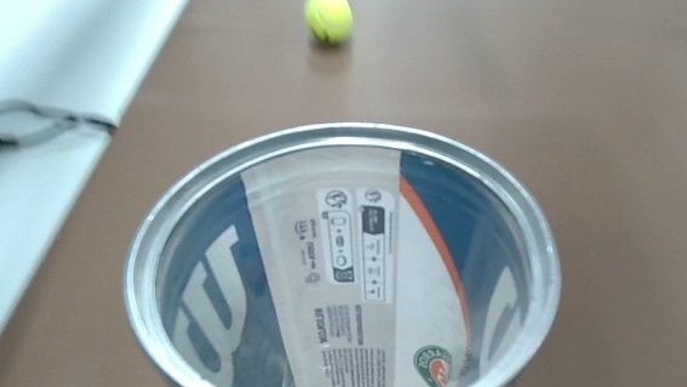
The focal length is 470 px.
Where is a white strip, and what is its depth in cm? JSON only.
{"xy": [73, 67], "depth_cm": 63.6}
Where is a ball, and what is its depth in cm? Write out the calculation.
Location: (328, 13)
Opposite edges: (307, 23), (351, 8)
Span in the image = √((351 - 307)² + (23 - 8)²) = 46 px
Actual span ≈ 6.6 cm
Depth = focal length · actual span / span in the image = 470 · 6.6 / 46 = 67.4 cm
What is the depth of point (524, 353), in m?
0.089
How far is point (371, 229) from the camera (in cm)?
14.6
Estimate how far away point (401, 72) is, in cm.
64.8
